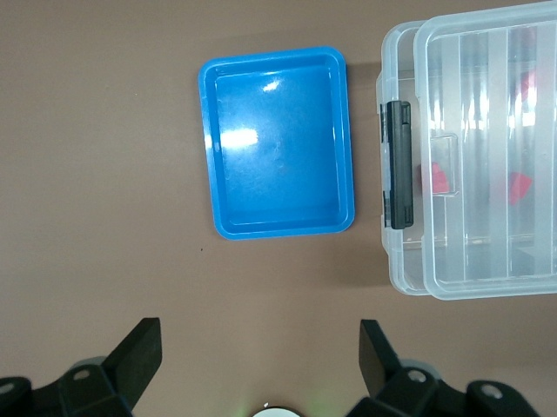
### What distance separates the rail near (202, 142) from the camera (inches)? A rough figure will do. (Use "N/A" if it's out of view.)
N/A

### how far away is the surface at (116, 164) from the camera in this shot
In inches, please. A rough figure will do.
26 inches

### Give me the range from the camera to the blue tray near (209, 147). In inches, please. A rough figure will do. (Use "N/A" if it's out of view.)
25 inches

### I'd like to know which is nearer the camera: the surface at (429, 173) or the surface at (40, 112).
The surface at (429, 173)

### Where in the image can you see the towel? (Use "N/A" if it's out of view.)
N/A

